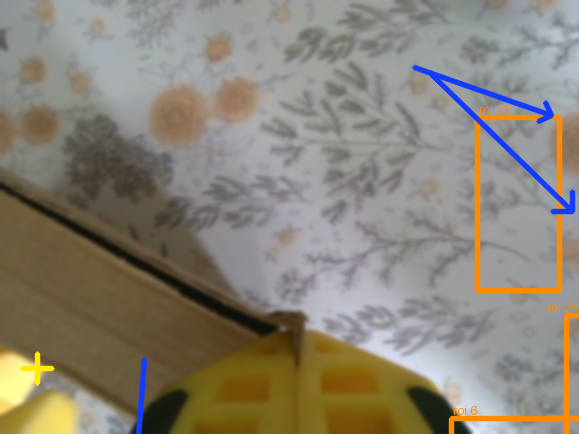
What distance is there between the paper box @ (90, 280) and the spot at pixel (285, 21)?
About 202 millimeters, straight-line.
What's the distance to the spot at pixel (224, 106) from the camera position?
Roughly 239 millimeters from the viewpoint.
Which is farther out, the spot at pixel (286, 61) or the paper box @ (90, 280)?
The more distant is the spot at pixel (286, 61).
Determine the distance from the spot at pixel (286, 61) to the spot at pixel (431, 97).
I'd say 97 millimeters.
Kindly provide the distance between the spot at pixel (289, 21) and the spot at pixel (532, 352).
About 265 millimeters, straight-line.
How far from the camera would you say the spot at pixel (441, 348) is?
I'd say 227 millimeters.
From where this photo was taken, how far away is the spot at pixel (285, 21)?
The spot at pixel (285, 21) sits about 233 millimeters away.
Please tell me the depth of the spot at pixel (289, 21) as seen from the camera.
Approximately 233 millimeters.
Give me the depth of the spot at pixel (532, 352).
220 millimeters from the camera.
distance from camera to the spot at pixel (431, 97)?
Close to 224 millimeters.
